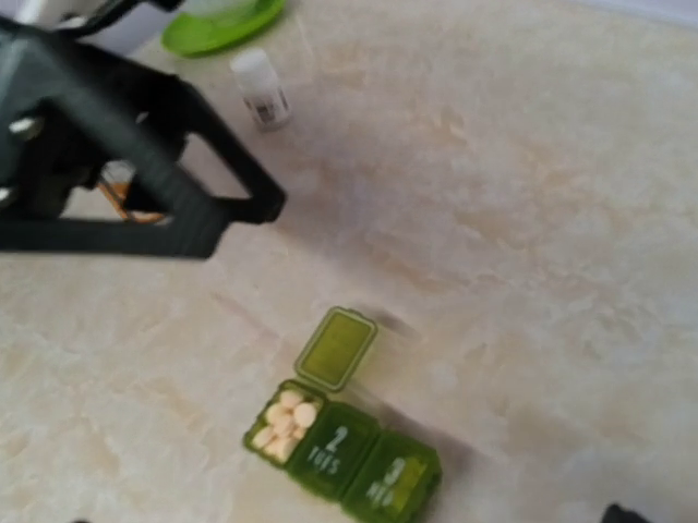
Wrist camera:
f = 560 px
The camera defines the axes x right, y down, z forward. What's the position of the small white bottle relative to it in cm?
(-6.6, -14.3, 40.7)

